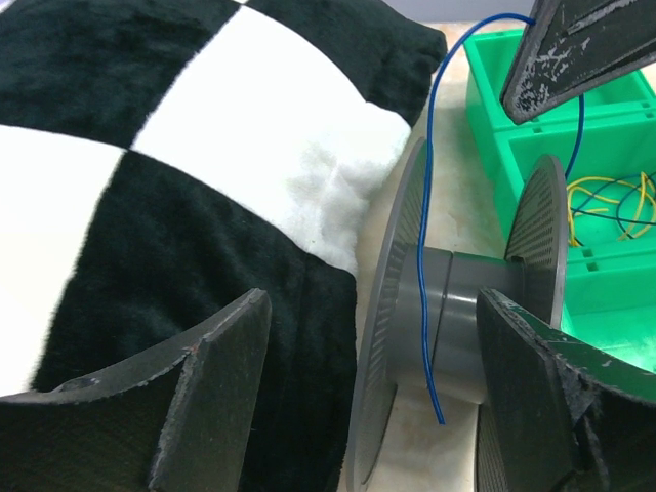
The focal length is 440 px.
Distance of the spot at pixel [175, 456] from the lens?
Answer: 83 mm
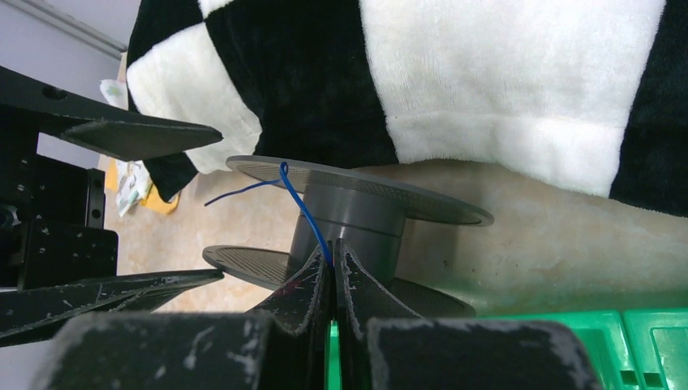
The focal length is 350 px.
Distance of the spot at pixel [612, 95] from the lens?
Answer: 181 mm
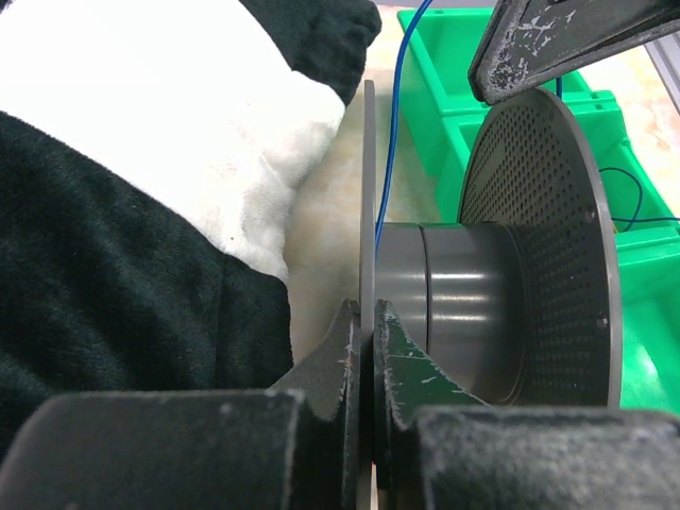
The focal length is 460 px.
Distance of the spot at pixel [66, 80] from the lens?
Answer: 167 mm
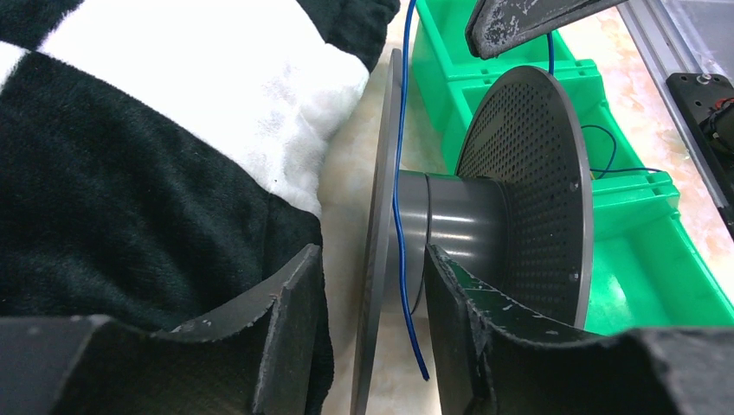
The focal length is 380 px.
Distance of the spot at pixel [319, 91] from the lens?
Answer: 261 mm
